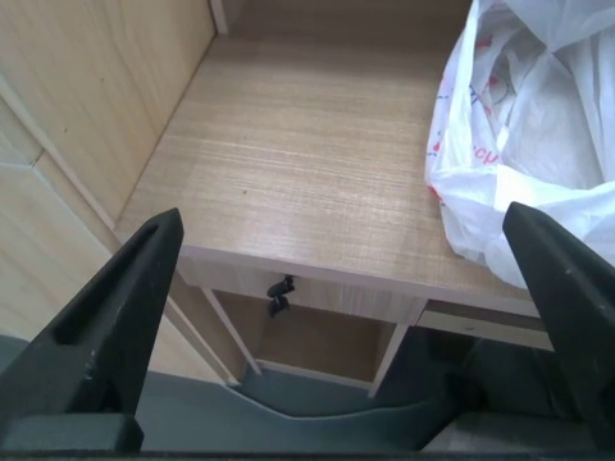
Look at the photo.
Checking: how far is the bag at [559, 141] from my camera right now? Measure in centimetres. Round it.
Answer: It's about 44 centimetres away.
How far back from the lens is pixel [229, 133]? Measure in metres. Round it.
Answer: 0.47 metres.
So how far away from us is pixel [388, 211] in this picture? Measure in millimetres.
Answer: Roughly 406 millimetres.
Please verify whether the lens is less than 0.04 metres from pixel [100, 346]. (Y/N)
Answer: N
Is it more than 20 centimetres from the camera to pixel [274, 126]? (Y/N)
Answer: Y
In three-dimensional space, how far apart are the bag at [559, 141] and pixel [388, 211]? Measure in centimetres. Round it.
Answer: ~20 centimetres
